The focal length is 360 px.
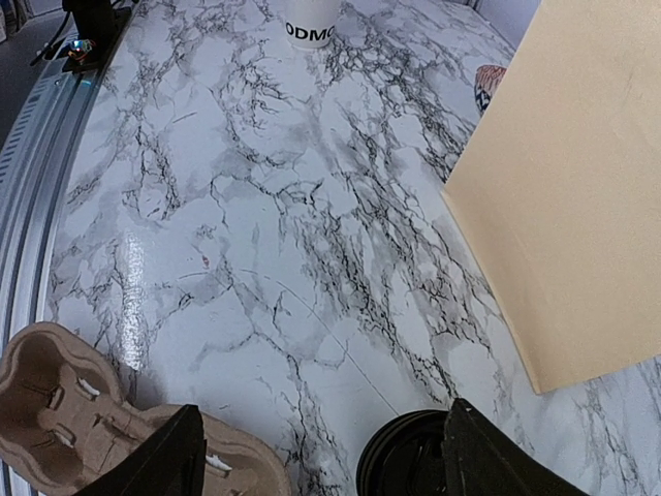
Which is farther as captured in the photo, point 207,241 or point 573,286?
point 207,241

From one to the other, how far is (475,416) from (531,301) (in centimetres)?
20.3

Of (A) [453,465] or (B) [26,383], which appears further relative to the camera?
(B) [26,383]

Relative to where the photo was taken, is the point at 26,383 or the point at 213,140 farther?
the point at 213,140

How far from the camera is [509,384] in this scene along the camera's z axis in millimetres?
249

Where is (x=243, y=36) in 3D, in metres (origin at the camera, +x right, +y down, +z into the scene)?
(-0.113, -0.298, 0.441)

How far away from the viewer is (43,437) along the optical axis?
170 mm

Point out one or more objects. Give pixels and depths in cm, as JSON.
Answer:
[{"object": "lids", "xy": [408, 465], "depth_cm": 19.5}]

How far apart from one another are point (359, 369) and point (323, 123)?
24.9 cm

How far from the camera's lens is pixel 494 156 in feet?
0.817

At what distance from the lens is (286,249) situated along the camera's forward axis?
284mm

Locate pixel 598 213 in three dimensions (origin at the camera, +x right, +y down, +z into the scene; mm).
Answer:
(165, -19, 168)

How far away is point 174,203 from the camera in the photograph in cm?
29.2

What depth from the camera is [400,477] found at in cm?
19.0

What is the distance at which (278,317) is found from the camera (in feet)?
0.839

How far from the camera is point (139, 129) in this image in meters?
0.331

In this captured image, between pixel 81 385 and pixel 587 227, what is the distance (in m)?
0.358

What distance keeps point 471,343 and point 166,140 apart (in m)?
0.340
